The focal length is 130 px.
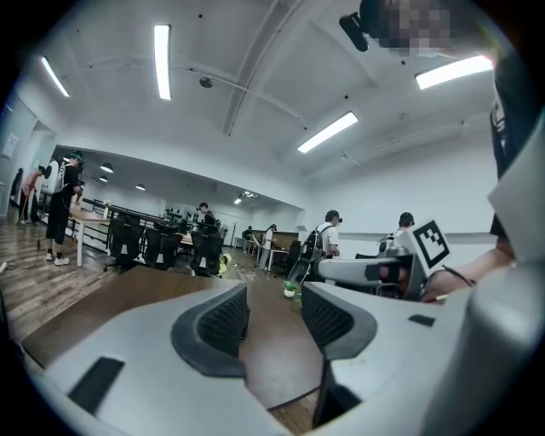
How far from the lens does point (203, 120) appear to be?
2.524 metres

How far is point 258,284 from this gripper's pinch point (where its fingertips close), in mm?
875

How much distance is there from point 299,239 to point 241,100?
3.878m

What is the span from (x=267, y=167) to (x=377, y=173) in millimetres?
2668

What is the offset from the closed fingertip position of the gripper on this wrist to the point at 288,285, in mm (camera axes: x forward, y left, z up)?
(635, -80, -371)

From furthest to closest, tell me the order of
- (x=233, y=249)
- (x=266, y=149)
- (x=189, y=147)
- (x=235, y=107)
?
(x=233, y=249)
(x=266, y=149)
(x=189, y=147)
(x=235, y=107)

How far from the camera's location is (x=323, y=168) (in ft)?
10.819

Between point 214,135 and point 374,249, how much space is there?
4.401 m

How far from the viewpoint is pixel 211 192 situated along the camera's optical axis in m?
4.732

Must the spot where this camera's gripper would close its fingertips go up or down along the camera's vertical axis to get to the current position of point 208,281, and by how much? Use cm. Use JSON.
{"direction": "down", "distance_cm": 35.7}

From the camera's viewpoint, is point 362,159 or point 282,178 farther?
point 282,178

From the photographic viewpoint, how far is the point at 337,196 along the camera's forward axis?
121.56 inches

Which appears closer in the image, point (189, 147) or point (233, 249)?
point (189, 147)

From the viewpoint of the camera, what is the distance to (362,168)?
258.9cm

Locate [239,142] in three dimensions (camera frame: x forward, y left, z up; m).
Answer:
(3.008, 0.895, 1.964)

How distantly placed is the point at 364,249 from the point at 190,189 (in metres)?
5.952

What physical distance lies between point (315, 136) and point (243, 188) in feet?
6.383

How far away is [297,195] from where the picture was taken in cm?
373.6

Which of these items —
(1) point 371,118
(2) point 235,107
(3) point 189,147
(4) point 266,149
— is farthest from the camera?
(4) point 266,149

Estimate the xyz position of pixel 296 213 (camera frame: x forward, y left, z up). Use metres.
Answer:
(4.628, -0.825, 0.167)

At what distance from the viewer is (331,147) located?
2639 millimetres

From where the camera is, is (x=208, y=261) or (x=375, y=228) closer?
(x=208, y=261)

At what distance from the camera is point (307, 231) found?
3704 millimetres

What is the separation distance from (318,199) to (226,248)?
4.004 metres

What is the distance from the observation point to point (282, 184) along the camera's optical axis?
11.543 ft

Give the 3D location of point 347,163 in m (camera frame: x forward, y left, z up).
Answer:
(2.811, -1.815, 1.369)

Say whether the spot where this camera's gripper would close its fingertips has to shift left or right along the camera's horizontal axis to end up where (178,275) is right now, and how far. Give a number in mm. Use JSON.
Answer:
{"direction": "left", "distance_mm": 619}
